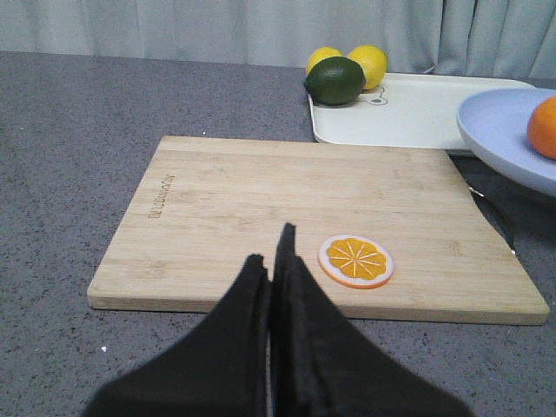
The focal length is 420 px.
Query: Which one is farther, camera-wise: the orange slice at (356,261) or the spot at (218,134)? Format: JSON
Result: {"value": "spot at (218,134)"}
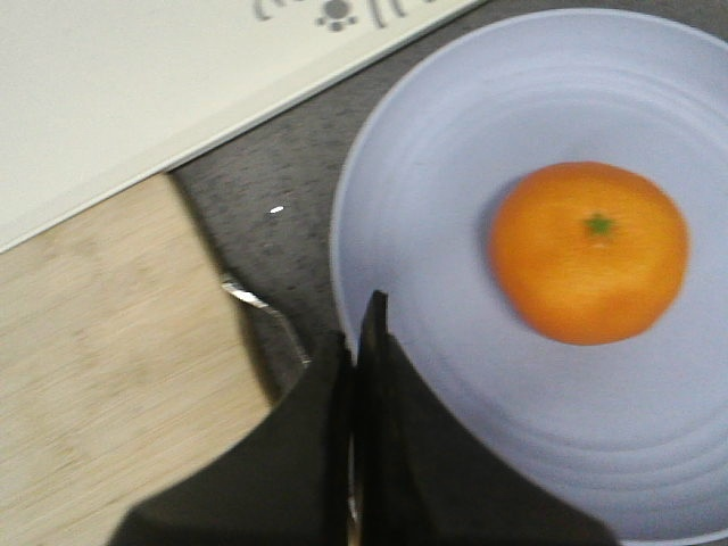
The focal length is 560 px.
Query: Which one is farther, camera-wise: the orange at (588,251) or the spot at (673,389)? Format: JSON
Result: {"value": "spot at (673,389)"}
